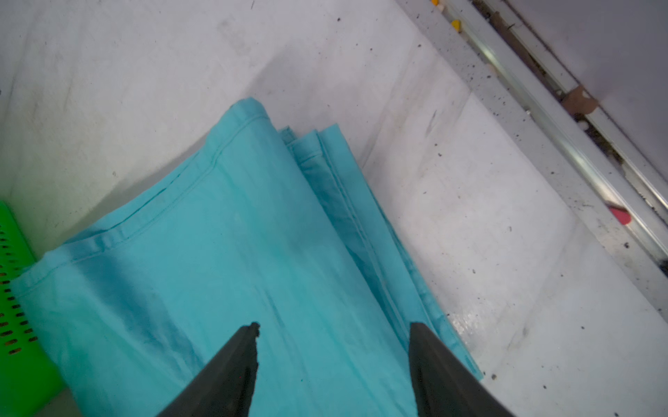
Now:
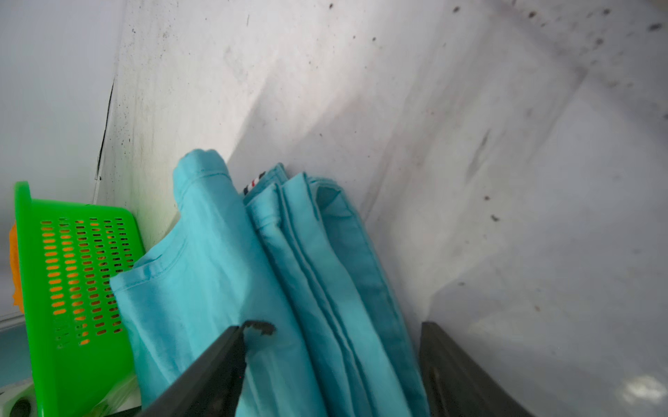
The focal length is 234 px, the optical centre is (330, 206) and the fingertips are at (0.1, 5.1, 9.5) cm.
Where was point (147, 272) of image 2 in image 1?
[100, 244]
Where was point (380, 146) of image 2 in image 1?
[375, 115]
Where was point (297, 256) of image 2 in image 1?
[335, 178]
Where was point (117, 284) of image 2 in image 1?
[59, 258]
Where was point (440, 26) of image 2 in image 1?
[411, 52]
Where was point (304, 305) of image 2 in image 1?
[340, 214]
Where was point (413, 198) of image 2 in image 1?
[397, 147]
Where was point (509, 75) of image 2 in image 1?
[444, 84]
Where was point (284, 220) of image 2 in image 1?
[324, 154]
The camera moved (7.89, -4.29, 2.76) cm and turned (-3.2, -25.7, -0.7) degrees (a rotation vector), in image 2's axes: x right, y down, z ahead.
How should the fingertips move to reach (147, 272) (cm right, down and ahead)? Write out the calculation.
Same point in image 1: (100, 244)
Lens distortion: small
Corrected for the turn = (100, 244) rotated by (3.2, 25.7, 0.7) degrees = (251, 221)
Shift in x = 251 - 147 = 104 px
Pixels from centre = 251 - 330 = -79 px
Depth = (focal length · move right - pixels from centre · move ahead) / shift = (234 · 7.89 - (-79) · 2.76) / 104 = (1846.26 - (-218.04)) / 104 = 2064.3 / 104 = 19.8 cm
Right of the camera ≈ -15.5 cm
Down from the camera ≈ 5.3 cm
Offset = (right, down, depth) - fingertips = (-15.5, 5.3, 19.8) - (0.1, 5.1, 9.5) = (-15.6, 0.2, 10.3) cm
Is that point where the fingertips would close? no
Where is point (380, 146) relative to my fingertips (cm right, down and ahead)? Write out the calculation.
Same point in image 1: (375, 115)
Lens distortion: small
Corrected for the turn = (375, 115) rotated by (3.2, 25.7, 0.7) degrees = (509, 78)
Shift in x = 509 - 380 = 129 px
Pixels from centre = 509 - 330 = 179 px
Depth = (focal length · move right - pixels from centre · move ahead) / shift = (234 · 7.89 - 179 · 2.76) / 129 = (1846.26 - 494.04) / 129 = 1352.22 / 129 = 10.5 cm
Right of the camera ≈ 2.3 cm
Down from the camera ≈ -2.5 cm
Offset = (right, down, depth) - fingertips = (2.3, -2.5, 10.5) - (0.1, 5.1, 9.5) = (2.2, -7.6, 1.0) cm
Is that point where the fingertips would close? no
